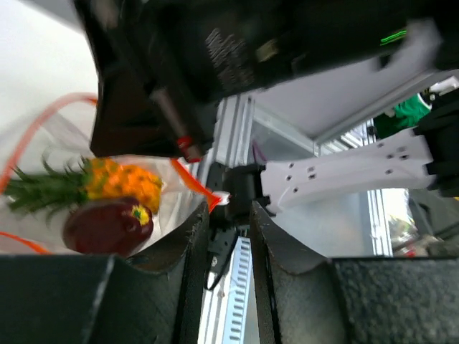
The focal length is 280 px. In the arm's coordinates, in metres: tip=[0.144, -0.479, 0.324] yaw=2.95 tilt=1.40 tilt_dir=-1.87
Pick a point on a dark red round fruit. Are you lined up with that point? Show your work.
Dark red round fruit: at (107, 226)
Going straight down, the gripper lands at: (115, 271)
Gap right in the image: about -0.038 m
Gap up in the image: about 0.022 m
Image right, in the arm's axes = (cos(yaw), sin(yaw)) = (cos(2.95), sin(2.95)) = (-0.982, 0.190)
Image up, in the arm's axes = (-sin(yaw), cos(yaw)) = (-0.190, -0.982)
Move = gap right * image right + gap up * image up = -0.038 * (-0.982, 0.190) + 0.022 * (-0.190, -0.982) = (0.033, -0.029) m
Target = tip + move = (0.144, -0.479) + (0.033, -0.029) = (0.177, -0.508) m
Length of the move = sqrt(0.033^2 + (-0.029)^2) = 0.044 m
Lined up (within 0.02 m)? 0.044 >= 0.02, so no
